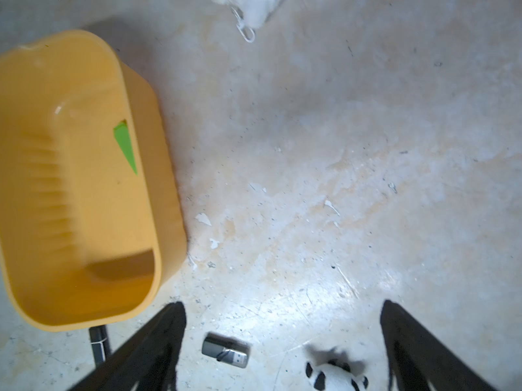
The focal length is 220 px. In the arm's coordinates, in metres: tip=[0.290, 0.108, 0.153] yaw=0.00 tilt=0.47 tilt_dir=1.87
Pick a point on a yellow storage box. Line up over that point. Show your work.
Yellow storage box: at (84, 210)
Where the gripper would land: (293, 240)
Gap right in the image ≈ -0.257 m
Gap up in the image ≈ 0.025 m
Image right, in the arm's axes = (cos(yaw), sin(yaw)) = (cos(0.00), sin(0.00)) = (1.000, 0.000)
Image up, in the arm's axes = (-sin(yaw), cos(yaw)) = (0.000, 1.000)
Move = gap right × image right + gap up × image up = -0.257 × (1.000, 0.000) + 0.025 × (0.000, 1.000) = (-0.257, 0.025) m
New position = tip + move = (0.290, 0.108) + (-0.257, 0.025) = (0.033, 0.133) m
Distance to move = √((-0.257)² + 0.025²) = 0.258 m
Lined up already (within 0.02 m)? 0.258 ≥ 0.02, so no
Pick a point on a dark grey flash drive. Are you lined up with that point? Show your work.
Dark grey flash drive: at (230, 352)
Where the gripper would land: (293, 240)
Gap right in the image ≈ -0.070 m
Gap up in the image ≈ -0.120 m
Image right, in the arm's axes = (cos(yaw), sin(yaw)) = (cos(0.00), sin(0.00)) = (1.000, 0.000)
Image up, in the arm's axes = (-sin(yaw), cos(yaw)) = (0.000, 1.000)
Move = gap right × image right + gap up × image up = -0.070 × (1.000, 0.000) + (-0.120) × (0.000, 1.000) = (-0.070, -0.120) m
New position = tip + move = (0.290, 0.108) + (-0.070, -0.120) = (0.220, -0.012) m
Distance to move = √((-0.070)² + (-0.120)²) = 0.139 m
Lined up (within 0.02 m)? 0.139 ≥ 0.02, so no
